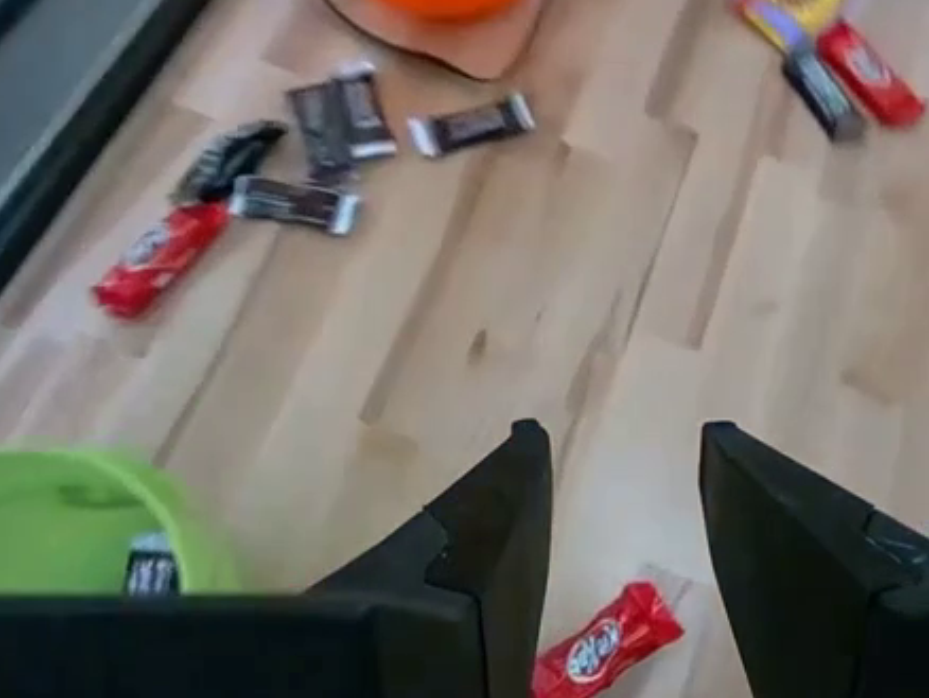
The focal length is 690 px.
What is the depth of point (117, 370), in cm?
39.7
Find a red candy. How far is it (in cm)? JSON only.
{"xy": [174, 240], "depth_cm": 41.1}
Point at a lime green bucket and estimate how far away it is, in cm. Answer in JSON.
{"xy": [20, 522], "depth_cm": 31.2}
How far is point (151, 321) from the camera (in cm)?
40.8
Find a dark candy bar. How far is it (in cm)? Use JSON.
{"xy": [497, 121], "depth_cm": 46.5}
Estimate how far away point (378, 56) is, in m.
0.484
